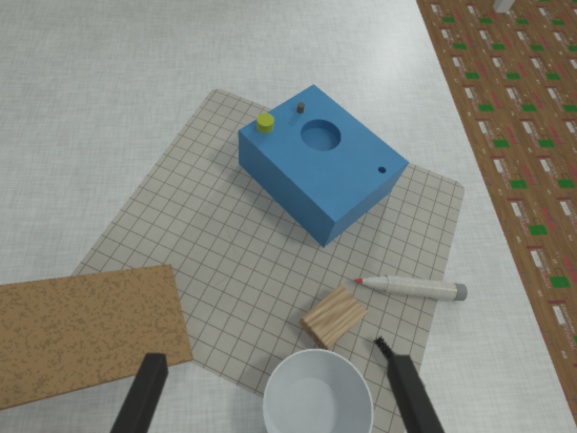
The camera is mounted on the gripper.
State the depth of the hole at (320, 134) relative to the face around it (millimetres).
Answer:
14
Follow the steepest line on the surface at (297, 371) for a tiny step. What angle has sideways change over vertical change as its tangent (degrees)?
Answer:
38
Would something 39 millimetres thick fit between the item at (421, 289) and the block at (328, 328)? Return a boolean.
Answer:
false
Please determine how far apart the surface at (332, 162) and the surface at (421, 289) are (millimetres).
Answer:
167
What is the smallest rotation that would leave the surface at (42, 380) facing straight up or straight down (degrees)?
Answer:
20
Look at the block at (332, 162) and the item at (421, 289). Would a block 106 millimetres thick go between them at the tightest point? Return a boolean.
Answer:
false
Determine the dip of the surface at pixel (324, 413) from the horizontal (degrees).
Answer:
0
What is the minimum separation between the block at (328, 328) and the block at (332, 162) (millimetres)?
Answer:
52
